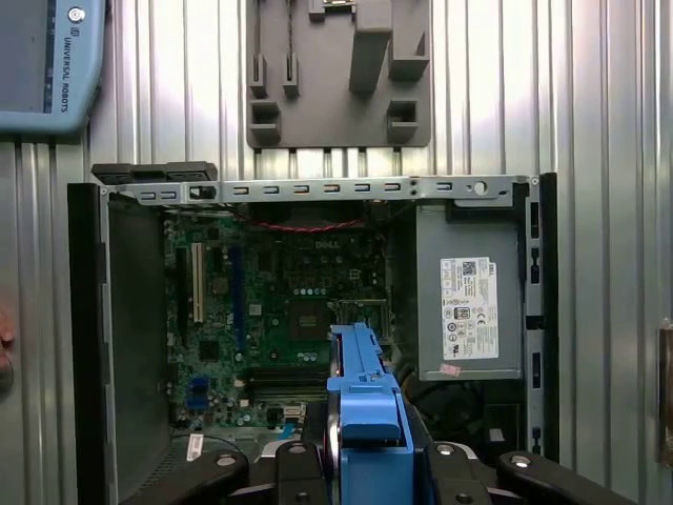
**The point at (333,199) nearer to the lens than the point at (577,148)? (Y/N)**
Y

**What's the camera depth reading for the power-supply box @ (468,305) (millimetres)?**
318

**Give me the difference in range between the point at (600,140) and the point at (495,405), the first being farther. Give it in millimetres.**
155

**Can you tell how far the point at (54,177) is from the camera (millimetres)?**
477

**From this vantage point, how far off is the point at (212,150) (millimetres)?**
478

